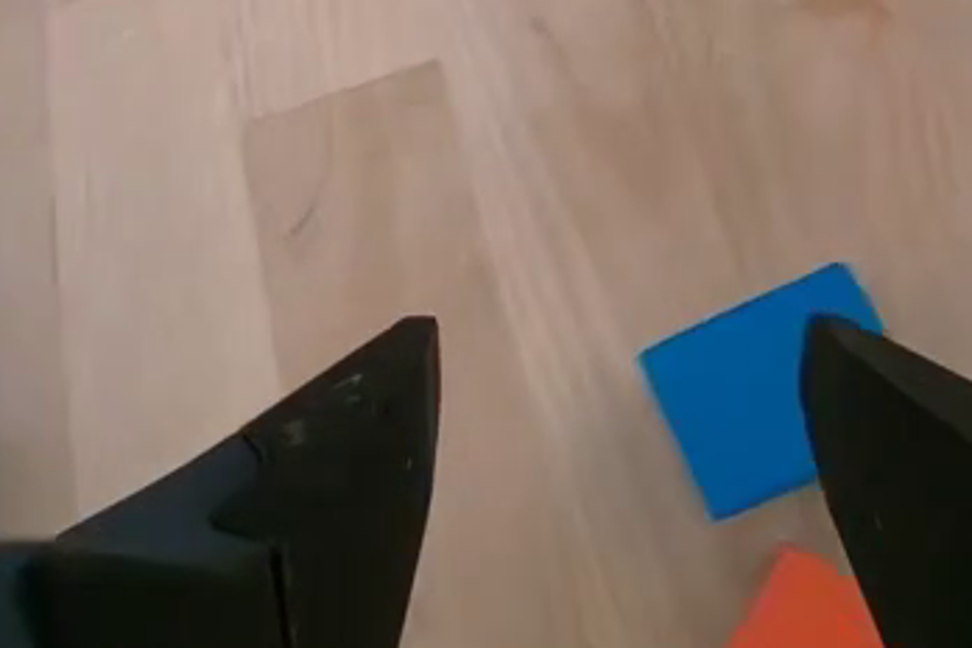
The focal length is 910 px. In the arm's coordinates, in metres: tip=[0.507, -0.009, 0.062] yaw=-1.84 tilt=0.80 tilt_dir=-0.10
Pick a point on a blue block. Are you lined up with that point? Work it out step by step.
Blue block: at (766, 423)
Spot straight below the gripper: (646, 458)
Gap right in the picture ~ 0.020 m
Gap up in the picture ~ 0.000 m
Picture right, in the arm's axes = (cos(yaw), sin(yaw)) = (cos(-1.84), sin(-1.84)) = (-0.266, -0.964)
Picture up, in the arm's axes = (-sin(yaw), cos(yaw)) = (0.964, -0.266)
Move = gap right * picture right + gap up * picture up = 0.020 * (-0.266, -0.964) + 0.000 * (0.964, -0.266) = (-0.005, -0.019) m
New position = tip + move = (0.507, -0.009) + (-0.005, -0.019) = (0.502, -0.028) m
Distance to move = sqrt((-0.005)**2 + (-0.019)**2) = 0.01965 m
Lined up (within 0.02 m)? 0.01965 < 0.02, so yes
